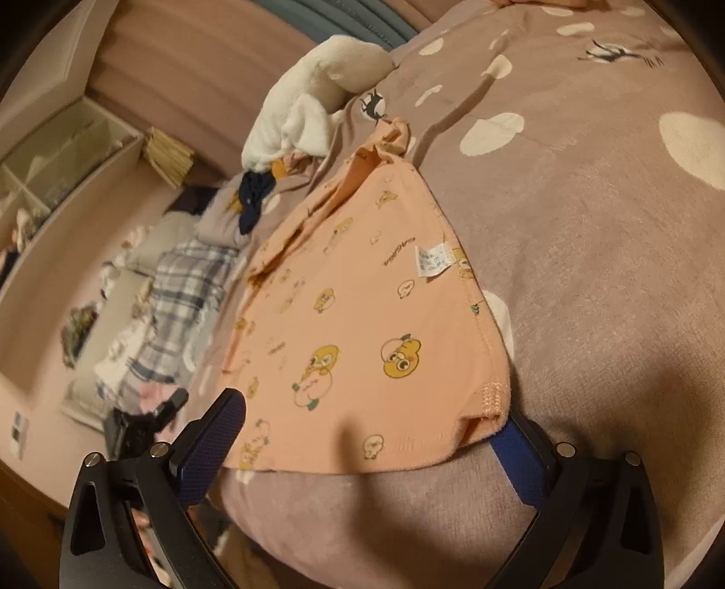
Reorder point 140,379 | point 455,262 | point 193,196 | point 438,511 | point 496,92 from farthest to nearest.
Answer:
point 193,196
point 140,379
point 496,92
point 455,262
point 438,511

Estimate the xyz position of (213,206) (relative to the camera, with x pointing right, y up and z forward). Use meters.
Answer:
(-0.584, 0.410, 0.934)

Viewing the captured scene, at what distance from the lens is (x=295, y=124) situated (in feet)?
1.746

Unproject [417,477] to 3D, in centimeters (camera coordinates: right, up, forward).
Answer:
(2.2, -6.6, 9.5)

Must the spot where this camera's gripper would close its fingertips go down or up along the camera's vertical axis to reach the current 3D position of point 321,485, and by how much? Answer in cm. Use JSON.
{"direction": "down", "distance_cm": 5.5}

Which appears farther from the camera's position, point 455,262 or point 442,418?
point 455,262

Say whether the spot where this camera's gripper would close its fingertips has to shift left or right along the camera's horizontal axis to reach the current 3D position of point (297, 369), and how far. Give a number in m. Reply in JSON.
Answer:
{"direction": "left", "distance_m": 0.048}

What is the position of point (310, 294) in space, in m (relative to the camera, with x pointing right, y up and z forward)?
(-0.045, 0.015, 0.245)

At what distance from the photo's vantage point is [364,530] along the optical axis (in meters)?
0.095

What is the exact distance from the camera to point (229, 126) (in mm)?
1169

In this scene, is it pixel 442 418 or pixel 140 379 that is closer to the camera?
pixel 442 418

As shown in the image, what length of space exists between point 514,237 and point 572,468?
10.2 centimetres

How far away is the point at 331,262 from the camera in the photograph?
0.245m

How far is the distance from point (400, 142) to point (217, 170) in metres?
1.593

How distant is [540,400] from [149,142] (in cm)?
192.0

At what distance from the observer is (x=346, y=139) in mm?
520

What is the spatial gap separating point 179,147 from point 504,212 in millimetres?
1675

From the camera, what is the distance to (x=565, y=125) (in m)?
0.113

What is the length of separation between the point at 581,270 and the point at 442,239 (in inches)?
3.31

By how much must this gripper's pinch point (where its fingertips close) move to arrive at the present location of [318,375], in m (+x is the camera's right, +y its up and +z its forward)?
(-0.029, -0.004, 0.044)

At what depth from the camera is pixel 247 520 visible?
0.520ft

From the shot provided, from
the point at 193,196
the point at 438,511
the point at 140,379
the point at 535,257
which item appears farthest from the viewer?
the point at 193,196

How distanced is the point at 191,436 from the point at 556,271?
14.2cm

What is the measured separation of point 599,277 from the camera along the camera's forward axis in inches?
2.93

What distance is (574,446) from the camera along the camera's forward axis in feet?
0.199

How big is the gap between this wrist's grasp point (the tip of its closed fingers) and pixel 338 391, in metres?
0.027

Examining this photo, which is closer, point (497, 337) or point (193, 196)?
point (497, 337)
